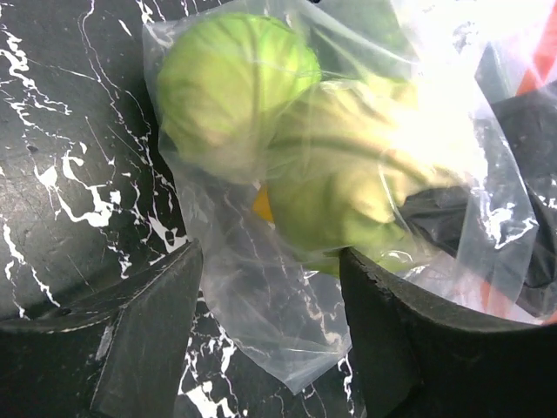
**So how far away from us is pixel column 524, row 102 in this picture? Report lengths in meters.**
0.153 meters.

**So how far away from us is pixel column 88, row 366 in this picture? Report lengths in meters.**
0.061 meters.

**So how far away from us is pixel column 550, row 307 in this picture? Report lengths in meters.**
0.137 meters.

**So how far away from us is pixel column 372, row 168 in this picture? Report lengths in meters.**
0.127 meters.

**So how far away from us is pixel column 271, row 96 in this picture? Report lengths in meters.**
0.153 meters.

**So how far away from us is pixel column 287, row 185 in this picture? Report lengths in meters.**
0.146 meters.

